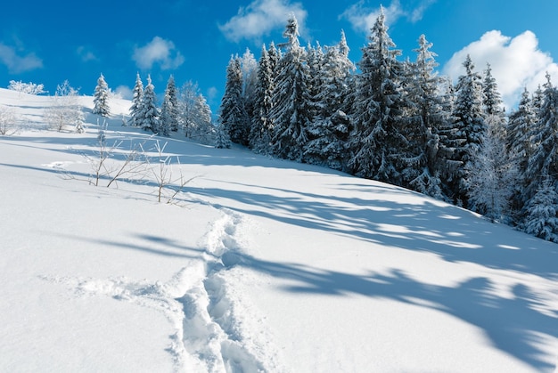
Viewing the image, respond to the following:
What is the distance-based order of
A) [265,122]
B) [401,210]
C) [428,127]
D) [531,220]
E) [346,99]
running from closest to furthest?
[401,210] → [531,220] → [428,127] → [346,99] → [265,122]

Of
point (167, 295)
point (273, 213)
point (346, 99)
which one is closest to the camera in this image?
point (167, 295)

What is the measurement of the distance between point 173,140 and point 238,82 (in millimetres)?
13286

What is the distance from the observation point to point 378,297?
9.48 feet

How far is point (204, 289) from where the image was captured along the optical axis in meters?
2.59

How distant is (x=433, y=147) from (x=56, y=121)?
92.8 ft

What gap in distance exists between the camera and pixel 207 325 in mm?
2074

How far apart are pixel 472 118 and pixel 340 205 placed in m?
14.8

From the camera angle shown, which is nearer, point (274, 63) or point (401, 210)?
point (401, 210)

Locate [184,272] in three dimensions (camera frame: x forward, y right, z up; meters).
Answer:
(2.68, -0.88, -0.81)

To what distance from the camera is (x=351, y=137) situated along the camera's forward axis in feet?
60.3

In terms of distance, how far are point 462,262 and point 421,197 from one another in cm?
604

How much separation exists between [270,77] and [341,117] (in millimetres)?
13244

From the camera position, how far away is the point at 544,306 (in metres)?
3.40

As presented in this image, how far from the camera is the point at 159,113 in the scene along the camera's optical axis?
32.4 m

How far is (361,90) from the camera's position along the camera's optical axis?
17828 mm

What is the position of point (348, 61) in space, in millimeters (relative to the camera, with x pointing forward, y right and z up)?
(23328, 5717, 10197)

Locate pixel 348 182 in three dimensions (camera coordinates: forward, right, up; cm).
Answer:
(1138, 279, 14)

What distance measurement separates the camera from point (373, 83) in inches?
703

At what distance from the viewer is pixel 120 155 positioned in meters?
13.6

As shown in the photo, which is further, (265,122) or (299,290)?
(265,122)

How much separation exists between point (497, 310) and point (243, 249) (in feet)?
9.51

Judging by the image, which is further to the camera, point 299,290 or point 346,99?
point 346,99
